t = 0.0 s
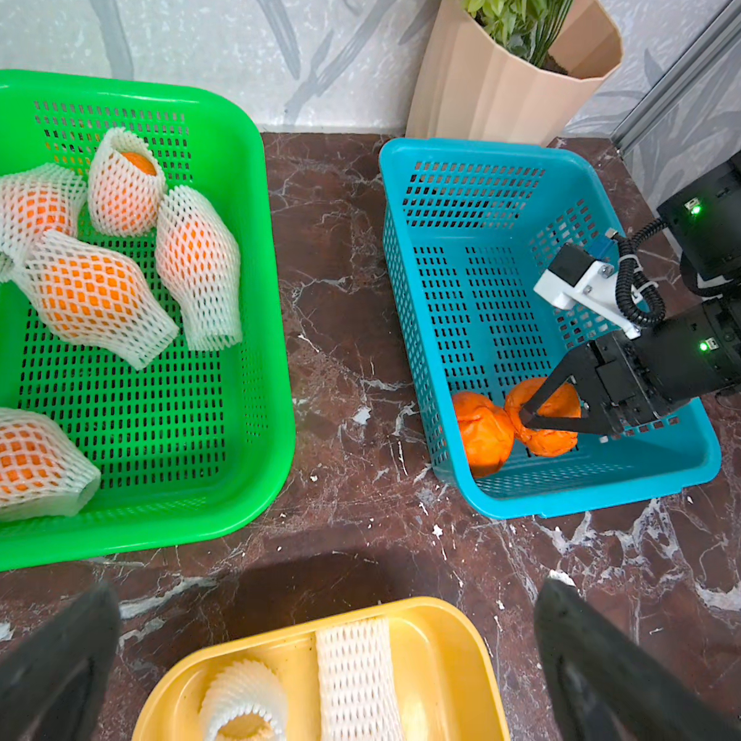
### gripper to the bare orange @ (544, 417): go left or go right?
Right.

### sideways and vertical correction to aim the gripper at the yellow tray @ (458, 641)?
Right: 0.103 m / down: 0.231 m.

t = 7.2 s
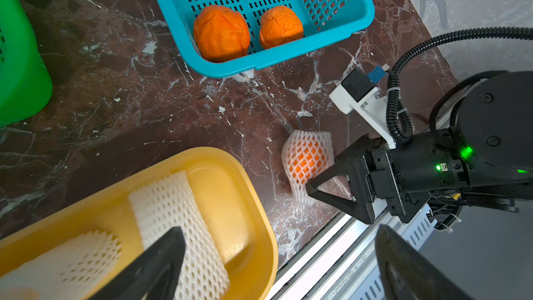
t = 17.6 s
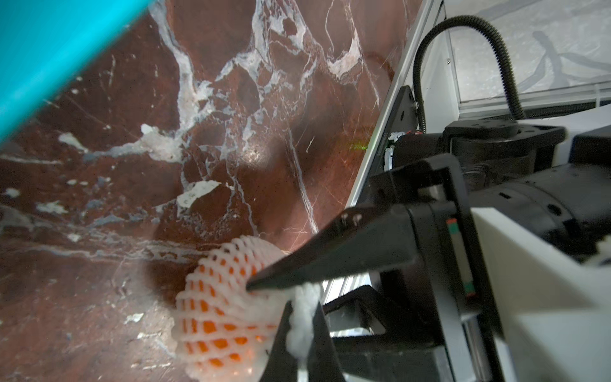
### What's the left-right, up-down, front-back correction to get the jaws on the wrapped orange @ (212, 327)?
Left: 0.046 m / down: 0.018 m / forward: 0.005 m.

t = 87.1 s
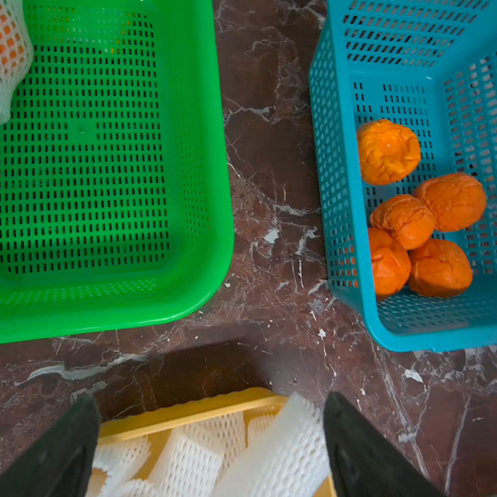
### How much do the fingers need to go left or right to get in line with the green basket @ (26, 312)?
Left: 0.136 m.

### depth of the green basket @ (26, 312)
0.209 m.

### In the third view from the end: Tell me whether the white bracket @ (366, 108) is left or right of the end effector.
Right.

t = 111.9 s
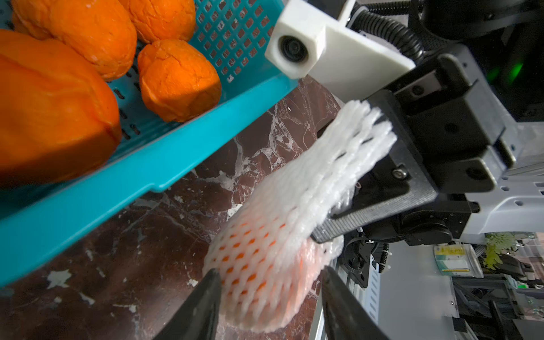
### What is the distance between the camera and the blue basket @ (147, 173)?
0.069 m.

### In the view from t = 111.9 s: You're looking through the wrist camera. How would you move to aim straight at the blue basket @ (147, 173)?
Left: 0.045 m / up: 0.056 m.

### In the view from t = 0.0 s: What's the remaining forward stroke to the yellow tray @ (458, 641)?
0.134 m.

